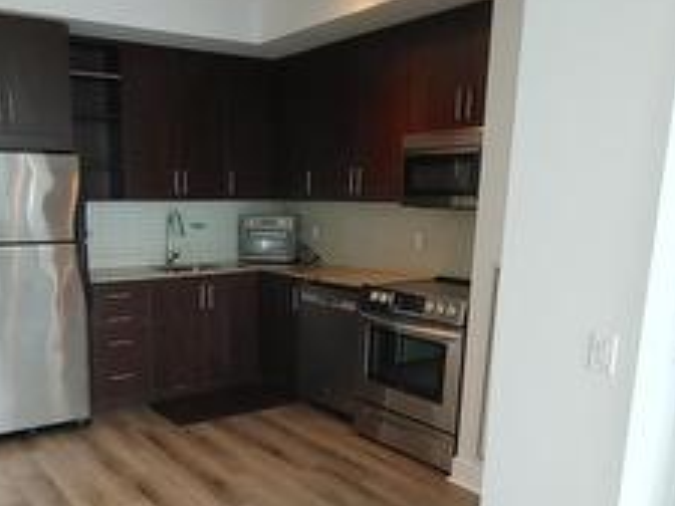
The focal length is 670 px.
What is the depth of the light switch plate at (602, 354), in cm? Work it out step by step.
Edge pixels: (603, 332), (603, 376)
Physical span: about 14.2 cm
Span in pixels = 376 - 332 = 44 px
Depth = focal length * physical span / span in pixels = 670 * 14.2 / 44 = 216.2 cm
